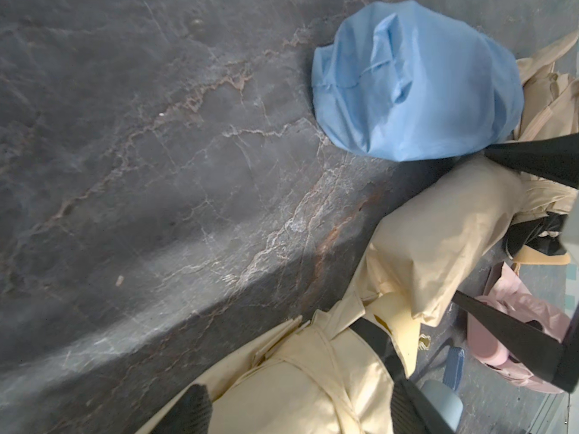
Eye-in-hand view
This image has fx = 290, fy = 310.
| end effector aim correction toward the smooth fabric at (418, 93) | 5.2 centimetres right, 8.4 centimetres up. |
| the smooth fabric at (418, 93) along-axis distance ahead of gripper | 7.4 centimetres. |
